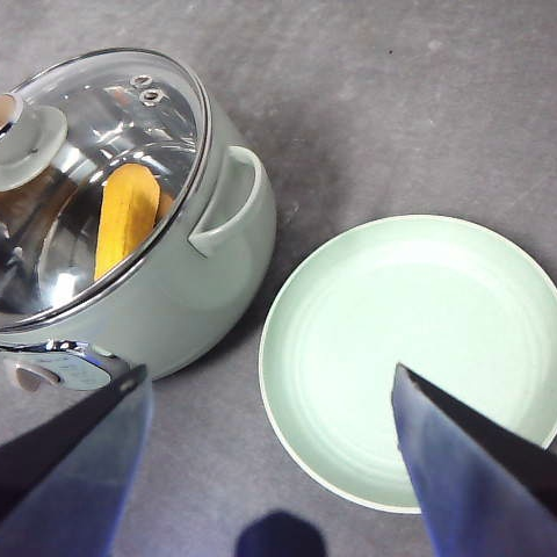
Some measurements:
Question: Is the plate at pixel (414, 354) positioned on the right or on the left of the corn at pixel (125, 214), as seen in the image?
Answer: right

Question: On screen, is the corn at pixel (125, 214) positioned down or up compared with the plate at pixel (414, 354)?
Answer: up

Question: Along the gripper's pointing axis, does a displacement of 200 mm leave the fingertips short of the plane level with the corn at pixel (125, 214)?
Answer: yes

